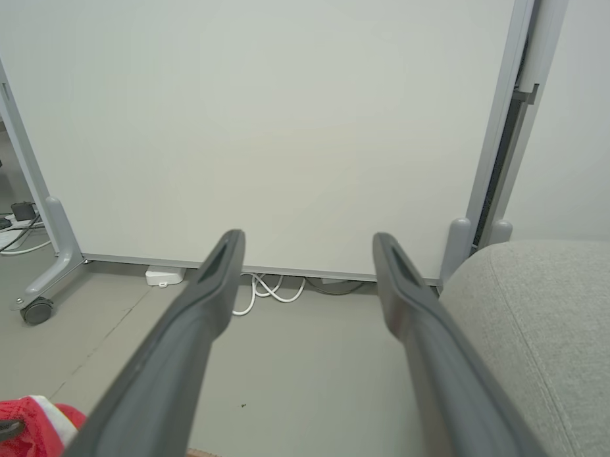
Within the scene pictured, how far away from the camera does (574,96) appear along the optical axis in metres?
0.518

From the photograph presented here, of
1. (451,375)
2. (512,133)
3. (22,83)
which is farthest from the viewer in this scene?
(22,83)

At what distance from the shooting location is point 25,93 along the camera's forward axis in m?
0.662

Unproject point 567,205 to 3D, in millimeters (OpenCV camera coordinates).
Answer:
(519, -46, 614)

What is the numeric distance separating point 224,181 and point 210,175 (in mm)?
32

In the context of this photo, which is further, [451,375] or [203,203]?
[203,203]

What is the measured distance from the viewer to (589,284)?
0.298 meters

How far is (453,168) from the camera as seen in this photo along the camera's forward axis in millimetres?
614

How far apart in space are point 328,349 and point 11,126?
86.1cm

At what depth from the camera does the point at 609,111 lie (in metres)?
0.518

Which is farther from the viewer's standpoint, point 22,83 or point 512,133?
point 22,83

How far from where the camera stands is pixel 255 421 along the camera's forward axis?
55.2 cm

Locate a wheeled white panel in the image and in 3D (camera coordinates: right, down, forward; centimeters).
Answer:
(254, 121), at (-10.0, -20.7, 62.4)

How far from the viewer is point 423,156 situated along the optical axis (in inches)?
24.02

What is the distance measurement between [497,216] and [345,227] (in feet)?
1.038

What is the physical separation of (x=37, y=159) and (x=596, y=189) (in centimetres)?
120.2

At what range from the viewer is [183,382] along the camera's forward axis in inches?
2.57

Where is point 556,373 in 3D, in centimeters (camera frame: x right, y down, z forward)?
(19.1, 11.1, 23.5)
